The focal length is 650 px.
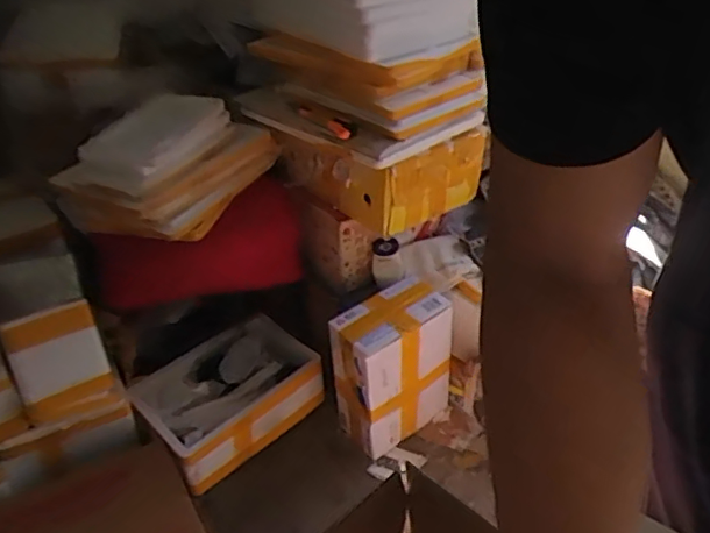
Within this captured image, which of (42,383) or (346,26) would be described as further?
(346,26)

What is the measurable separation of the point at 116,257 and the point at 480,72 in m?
0.715

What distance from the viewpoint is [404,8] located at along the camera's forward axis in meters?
0.969

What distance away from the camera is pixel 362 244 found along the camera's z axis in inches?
48.74

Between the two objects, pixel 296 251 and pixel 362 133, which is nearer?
pixel 362 133

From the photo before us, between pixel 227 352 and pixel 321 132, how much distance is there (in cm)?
51.9

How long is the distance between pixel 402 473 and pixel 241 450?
0.665 metres

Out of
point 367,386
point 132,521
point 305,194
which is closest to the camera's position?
point 132,521

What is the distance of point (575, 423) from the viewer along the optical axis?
30.0 cm

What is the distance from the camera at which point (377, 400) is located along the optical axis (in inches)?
46.09

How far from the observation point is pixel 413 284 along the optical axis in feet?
3.986

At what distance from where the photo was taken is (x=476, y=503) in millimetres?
1185

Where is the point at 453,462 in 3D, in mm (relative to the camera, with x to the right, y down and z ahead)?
(187, 374, 1247)

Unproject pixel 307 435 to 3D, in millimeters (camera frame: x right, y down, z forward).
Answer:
(-94, 338, 1305)

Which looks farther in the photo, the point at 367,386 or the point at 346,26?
the point at 346,26

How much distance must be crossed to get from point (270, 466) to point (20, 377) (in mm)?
475

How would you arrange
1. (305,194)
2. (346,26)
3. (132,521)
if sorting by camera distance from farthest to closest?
(346,26) → (305,194) → (132,521)

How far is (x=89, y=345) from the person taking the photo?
113.5 centimetres

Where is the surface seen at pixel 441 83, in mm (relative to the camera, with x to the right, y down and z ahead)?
(145, -307, 1097)

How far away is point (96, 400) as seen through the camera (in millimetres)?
1139

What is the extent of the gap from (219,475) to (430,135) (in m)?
0.725

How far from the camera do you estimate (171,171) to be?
1059 mm

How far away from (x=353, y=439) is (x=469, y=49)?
0.771m
